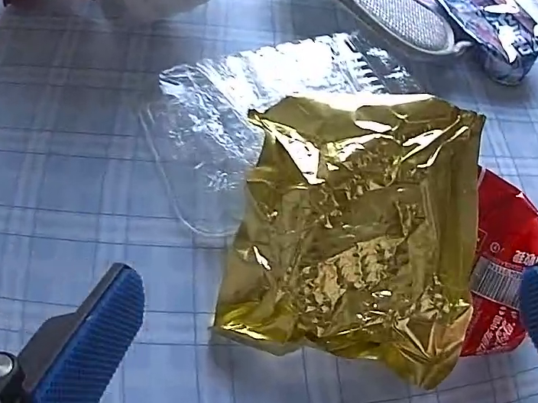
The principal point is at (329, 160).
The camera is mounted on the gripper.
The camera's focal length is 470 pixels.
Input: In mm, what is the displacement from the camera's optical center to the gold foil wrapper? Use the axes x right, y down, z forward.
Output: (8, 51, 199)
